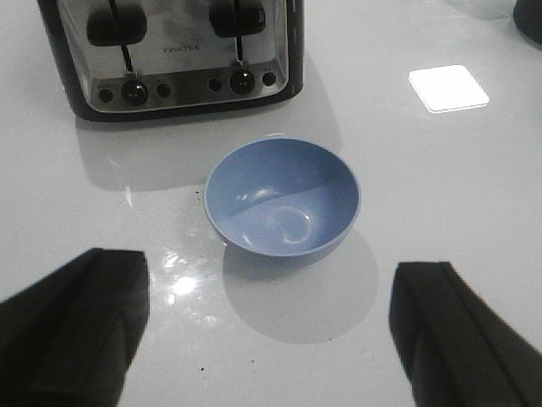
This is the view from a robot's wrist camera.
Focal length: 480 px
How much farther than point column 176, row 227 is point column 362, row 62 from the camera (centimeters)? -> 16.7 cm
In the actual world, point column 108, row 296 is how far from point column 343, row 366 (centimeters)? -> 30.8 cm
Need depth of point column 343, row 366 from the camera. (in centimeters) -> 37.2 cm
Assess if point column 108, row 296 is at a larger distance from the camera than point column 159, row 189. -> no
